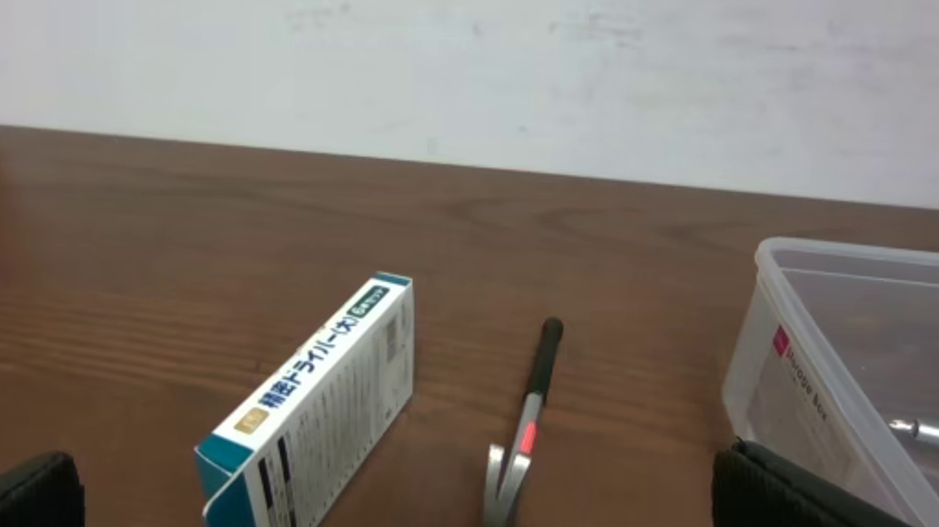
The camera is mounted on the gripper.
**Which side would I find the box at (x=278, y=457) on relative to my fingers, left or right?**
I'm going with left.

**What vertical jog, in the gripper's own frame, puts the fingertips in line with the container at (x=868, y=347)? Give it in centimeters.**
The up/down offset of the container at (x=868, y=347) from the tool axis, in the gripper's frame, is 11 cm down.

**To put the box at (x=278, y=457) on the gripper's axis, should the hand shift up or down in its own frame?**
In the tool frame, the vertical direction toward the box at (x=278, y=457) is down.

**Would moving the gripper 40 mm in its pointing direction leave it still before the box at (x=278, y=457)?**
yes

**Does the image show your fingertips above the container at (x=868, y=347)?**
No.

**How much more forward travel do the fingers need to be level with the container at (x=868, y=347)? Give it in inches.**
About 8 in along the axis.

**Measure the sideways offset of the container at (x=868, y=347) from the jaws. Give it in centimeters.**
24 cm to the right to line up with the container at (x=868, y=347).

